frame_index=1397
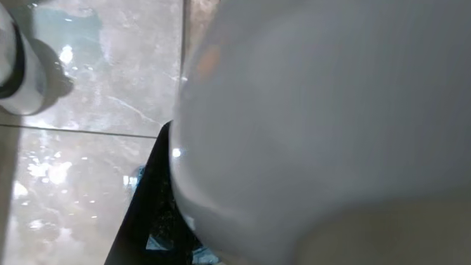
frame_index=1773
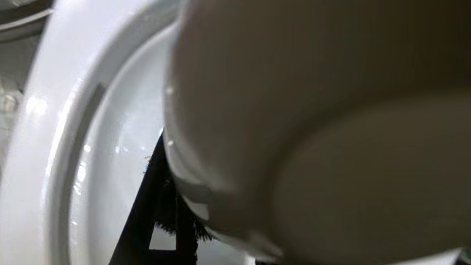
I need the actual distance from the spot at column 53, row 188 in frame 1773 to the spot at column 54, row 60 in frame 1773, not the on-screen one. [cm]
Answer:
Somewhere around 10.6 centimetres.
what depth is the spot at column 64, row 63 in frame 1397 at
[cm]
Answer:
Around 56.5 centimetres.
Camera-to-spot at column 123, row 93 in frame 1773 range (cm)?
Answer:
Looks like 41.5 centimetres.
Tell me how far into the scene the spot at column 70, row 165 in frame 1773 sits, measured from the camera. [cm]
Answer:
35.9 centimetres from the camera.
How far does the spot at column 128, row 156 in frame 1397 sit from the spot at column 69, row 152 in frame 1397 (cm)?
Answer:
8.4 centimetres or so.
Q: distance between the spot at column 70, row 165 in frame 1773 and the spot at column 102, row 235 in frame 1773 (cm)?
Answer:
8.5 centimetres
